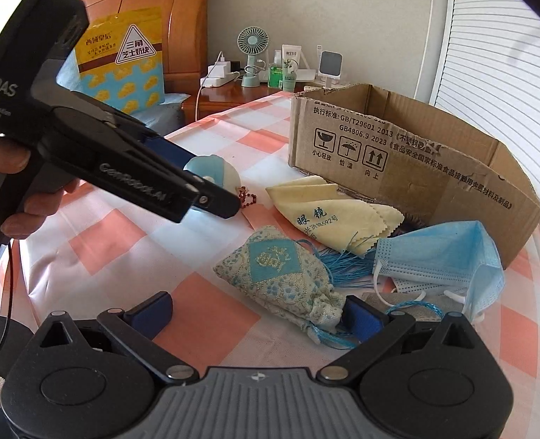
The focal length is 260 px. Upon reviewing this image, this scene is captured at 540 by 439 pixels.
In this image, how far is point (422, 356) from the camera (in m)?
0.06

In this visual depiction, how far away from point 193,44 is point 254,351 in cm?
90.2

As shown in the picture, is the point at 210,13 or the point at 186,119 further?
the point at 210,13

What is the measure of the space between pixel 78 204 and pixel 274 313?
22.2 centimetres

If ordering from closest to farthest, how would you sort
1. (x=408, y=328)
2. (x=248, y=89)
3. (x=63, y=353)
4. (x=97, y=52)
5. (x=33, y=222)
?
(x=63, y=353)
(x=408, y=328)
(x=33, y=222)
(x=97, y=52)
(x=248, y=89)

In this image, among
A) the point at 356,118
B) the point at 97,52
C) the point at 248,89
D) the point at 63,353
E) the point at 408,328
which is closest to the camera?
the point at 63,353

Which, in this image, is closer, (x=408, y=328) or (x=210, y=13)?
(x=408, y=328)

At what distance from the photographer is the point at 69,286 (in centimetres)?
14.5

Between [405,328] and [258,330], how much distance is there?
85mm

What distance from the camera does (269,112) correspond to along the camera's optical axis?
41.3cm

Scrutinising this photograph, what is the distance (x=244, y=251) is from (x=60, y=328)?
10.5cm

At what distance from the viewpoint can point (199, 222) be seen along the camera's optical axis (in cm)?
20.7

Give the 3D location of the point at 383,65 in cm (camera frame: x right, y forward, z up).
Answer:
(44.1, 81.7, 60.0)

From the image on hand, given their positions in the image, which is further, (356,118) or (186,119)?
(186,119)

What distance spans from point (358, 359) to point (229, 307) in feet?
0.33

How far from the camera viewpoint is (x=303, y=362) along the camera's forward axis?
0.12m

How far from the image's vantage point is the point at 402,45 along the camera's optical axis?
0.74 metres

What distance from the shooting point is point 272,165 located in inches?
11.03

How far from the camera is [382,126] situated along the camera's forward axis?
19.0 centimetres

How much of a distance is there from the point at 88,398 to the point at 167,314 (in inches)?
3.72

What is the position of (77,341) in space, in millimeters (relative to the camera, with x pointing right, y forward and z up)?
(-59, 58, -37)

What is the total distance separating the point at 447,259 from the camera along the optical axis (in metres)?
0.15

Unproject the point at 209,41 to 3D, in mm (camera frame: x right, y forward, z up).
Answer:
(-234, 871, 731)
